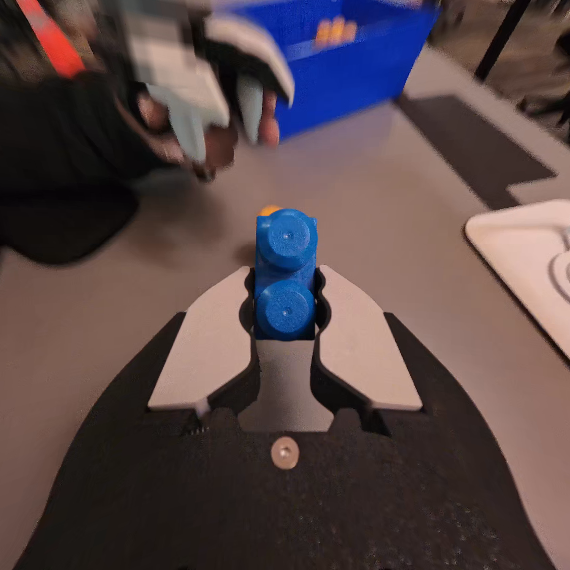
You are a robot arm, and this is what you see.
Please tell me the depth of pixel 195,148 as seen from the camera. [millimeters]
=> 152mm
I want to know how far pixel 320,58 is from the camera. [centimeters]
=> 29.5cm
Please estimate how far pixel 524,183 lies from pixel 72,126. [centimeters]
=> 54.2cm
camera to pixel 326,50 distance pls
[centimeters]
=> 29.1cm
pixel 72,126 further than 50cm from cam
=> nope
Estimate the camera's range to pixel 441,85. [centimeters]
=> 46.0cm
